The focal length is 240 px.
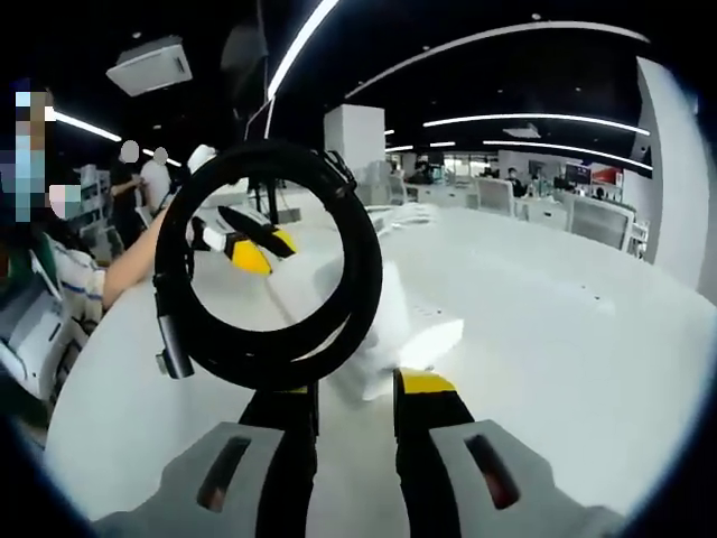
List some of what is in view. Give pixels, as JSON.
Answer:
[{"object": "coiled black cable", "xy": [267, 262]}]

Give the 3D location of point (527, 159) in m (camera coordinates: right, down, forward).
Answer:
(3.632, -2.313, 3.707)

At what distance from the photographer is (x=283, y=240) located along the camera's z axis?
29.6 centimetres

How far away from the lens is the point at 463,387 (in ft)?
0.419

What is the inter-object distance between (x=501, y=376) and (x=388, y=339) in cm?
9.0

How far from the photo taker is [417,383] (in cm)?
8.9

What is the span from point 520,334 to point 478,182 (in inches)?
94.90

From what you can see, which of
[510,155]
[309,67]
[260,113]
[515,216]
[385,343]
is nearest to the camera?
[385,343]

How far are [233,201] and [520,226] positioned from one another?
2.486 feet

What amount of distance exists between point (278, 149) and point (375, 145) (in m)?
4.907

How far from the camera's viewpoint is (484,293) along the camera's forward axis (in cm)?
24.0

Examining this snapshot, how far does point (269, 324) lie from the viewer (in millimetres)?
201

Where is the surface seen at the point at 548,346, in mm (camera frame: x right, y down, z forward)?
(161, 66, 144)

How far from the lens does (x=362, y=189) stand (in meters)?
4.320

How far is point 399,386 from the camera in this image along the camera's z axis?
90mm

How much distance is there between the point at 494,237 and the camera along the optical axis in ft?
1.570

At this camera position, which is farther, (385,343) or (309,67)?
(309,67)

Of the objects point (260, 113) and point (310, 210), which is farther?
point (310, 210)
